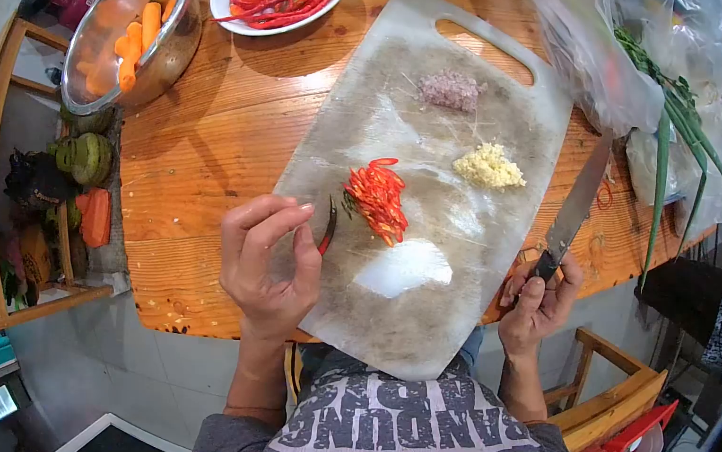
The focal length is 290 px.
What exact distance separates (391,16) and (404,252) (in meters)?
0.250

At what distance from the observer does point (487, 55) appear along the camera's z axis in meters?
0.263

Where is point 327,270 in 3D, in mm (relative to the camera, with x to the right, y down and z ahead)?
(-31, 42, 274)

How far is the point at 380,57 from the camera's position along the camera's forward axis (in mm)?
257

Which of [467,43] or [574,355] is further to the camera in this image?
[574,355]

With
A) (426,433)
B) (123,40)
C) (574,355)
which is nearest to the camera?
(426,433)

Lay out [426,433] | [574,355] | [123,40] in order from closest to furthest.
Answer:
[426,433] < [123,40] < [574,355]

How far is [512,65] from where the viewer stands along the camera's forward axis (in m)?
0.262

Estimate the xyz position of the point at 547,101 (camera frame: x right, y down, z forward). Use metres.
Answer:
(0.213, -0.133, 0.255)

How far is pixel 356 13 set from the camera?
0.263m

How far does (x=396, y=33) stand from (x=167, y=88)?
0.279m

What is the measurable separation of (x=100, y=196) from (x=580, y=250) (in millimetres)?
1563

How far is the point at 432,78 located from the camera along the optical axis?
250mm

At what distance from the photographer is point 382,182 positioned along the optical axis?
25.7 cm

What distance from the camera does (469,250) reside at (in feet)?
0.889

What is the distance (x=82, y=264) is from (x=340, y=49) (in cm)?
148.7

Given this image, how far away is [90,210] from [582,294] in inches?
66.97

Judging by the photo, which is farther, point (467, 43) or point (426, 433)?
point (467, 43)

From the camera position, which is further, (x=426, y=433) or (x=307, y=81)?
(x=307, y=81)

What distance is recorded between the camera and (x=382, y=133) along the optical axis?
0.869 feet

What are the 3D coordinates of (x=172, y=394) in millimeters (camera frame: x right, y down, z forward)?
(-888, 852, 1023)

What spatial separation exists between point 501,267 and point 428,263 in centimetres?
8.0

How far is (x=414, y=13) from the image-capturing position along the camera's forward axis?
252 millimetres
